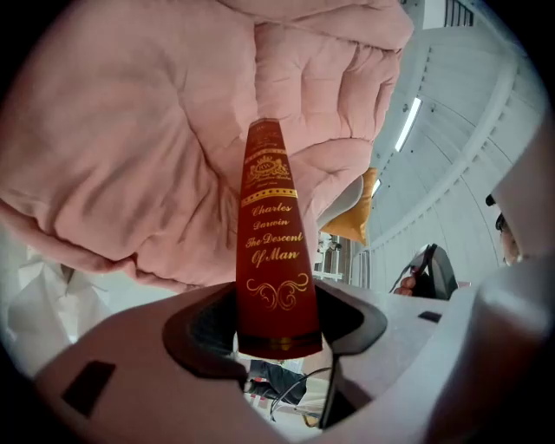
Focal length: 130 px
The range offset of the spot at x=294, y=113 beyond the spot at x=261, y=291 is 23.2 cm.
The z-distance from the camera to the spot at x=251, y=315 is 6.6 cm.
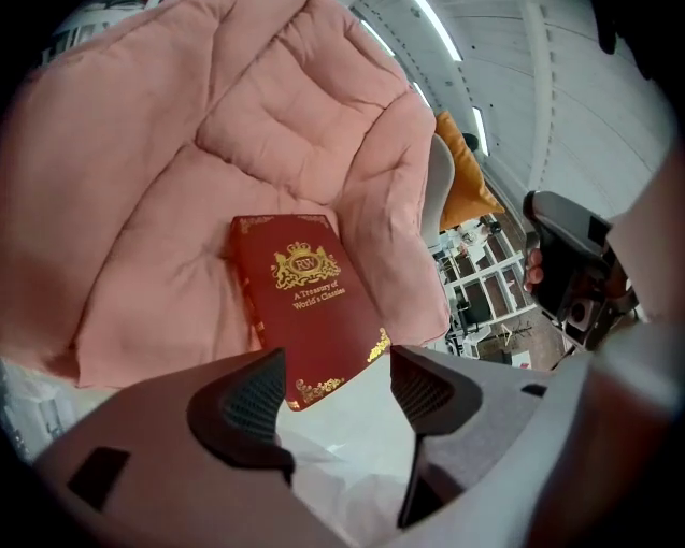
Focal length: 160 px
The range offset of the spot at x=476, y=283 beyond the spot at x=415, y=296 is 260.3 cm.
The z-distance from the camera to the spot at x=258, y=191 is 27.6 cm.
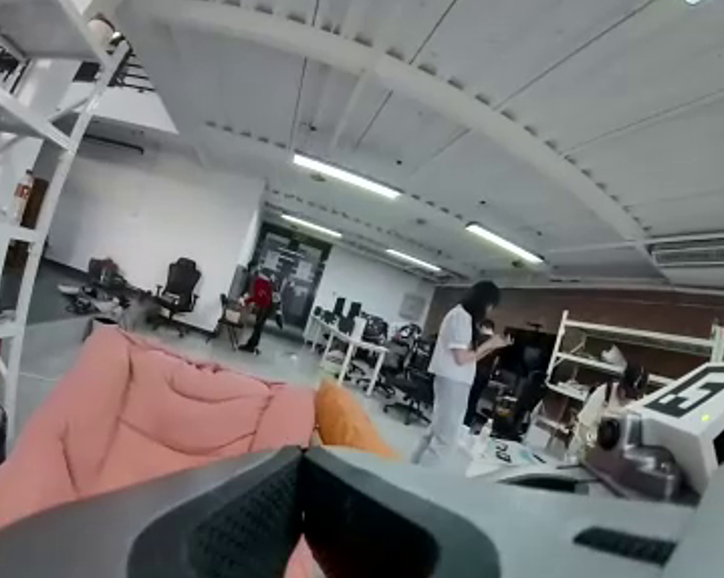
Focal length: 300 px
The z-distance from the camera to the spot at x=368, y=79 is 193.5 cm.
